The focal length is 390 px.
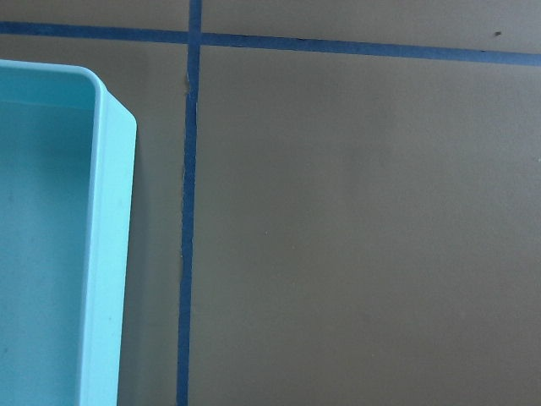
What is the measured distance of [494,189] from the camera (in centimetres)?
35.3

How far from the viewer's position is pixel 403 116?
0.346 metres

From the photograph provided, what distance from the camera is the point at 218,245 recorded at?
0.343 meters

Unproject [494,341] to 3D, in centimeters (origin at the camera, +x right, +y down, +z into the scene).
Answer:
(20.6, 12.9, 36.0)

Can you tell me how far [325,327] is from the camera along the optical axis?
13.84 inches

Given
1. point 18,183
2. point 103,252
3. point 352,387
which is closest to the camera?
point 103,252

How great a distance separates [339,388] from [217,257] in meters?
0.163

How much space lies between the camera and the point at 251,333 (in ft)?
1.143

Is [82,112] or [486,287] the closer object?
[82,112]

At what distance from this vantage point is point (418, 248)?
0.352 metres

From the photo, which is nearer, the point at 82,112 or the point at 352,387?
the point at 82,112

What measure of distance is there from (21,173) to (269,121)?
21.4 centimetres

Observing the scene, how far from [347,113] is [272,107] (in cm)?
6.5

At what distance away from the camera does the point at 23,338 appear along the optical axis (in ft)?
1.095

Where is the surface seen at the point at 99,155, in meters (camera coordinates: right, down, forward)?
(-0.104, -0.028, 0.237)

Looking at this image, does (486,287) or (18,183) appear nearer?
(18,183)

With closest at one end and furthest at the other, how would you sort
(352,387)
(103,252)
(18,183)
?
(103,252)
(18,183)
(352,387)

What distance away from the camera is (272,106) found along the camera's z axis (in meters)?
0.339

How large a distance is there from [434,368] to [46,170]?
0.384 meters

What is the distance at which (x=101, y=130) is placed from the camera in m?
0.236

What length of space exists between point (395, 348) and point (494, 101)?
0.240 metres

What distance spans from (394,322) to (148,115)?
28.5cm

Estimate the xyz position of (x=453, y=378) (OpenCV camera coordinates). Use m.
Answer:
(0.168, 0.163, 0.360)
